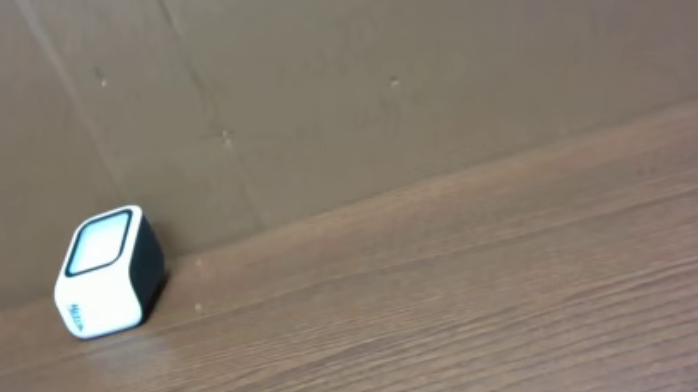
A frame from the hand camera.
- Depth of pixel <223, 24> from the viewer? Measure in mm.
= 563
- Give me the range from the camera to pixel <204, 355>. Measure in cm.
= 45.6
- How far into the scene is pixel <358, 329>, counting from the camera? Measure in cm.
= 42.2
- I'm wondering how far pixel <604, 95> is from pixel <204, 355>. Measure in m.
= 0.464
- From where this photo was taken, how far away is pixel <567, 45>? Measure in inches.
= 22.3
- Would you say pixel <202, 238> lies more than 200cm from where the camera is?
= No.
